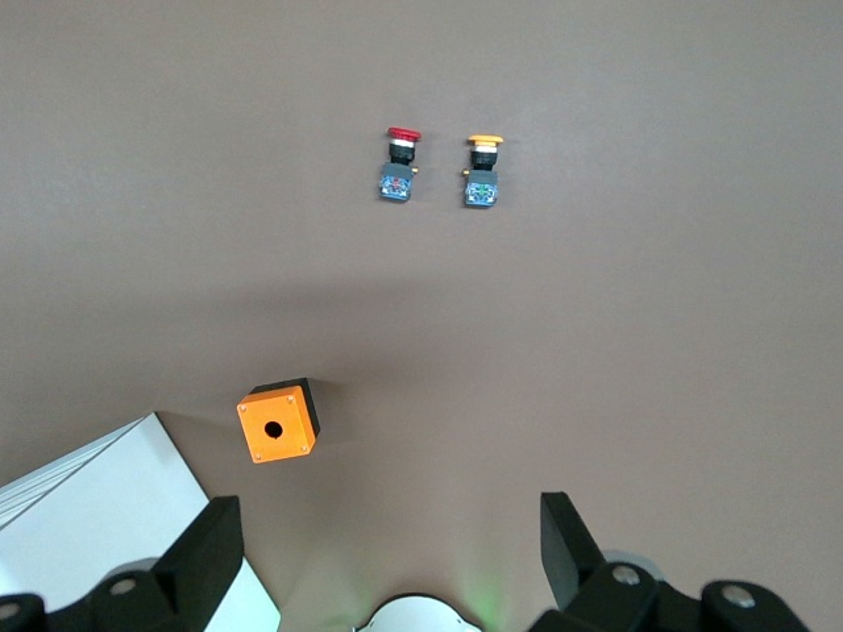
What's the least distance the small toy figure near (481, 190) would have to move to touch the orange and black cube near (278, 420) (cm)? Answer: 29.2
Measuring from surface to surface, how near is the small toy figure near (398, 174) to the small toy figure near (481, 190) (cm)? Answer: 5.4
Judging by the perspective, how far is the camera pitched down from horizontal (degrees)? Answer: 78
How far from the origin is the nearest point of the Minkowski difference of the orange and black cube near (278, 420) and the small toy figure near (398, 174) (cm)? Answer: 24.2
